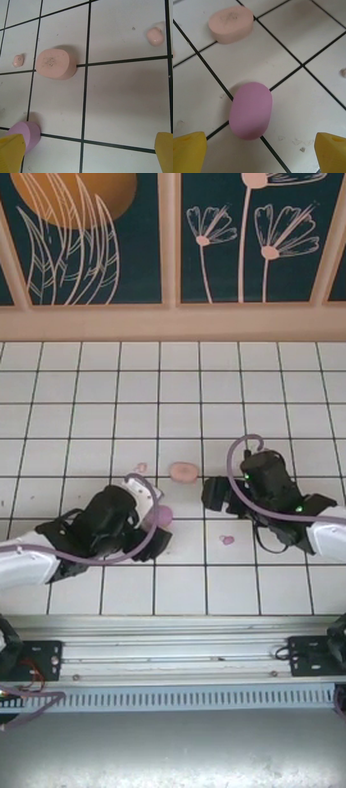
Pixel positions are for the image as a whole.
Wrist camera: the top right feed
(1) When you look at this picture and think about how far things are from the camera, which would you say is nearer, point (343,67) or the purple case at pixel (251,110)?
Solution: the purple case at pixel (251,110)
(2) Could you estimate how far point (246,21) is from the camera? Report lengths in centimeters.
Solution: 18.0 centimeters
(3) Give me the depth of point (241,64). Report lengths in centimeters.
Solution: 18.6 centimeters
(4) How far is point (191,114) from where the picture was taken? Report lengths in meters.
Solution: 0.160 meters
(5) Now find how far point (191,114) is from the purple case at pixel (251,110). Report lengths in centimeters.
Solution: 7.1 centimeters
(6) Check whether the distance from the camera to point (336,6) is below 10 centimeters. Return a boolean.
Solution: false
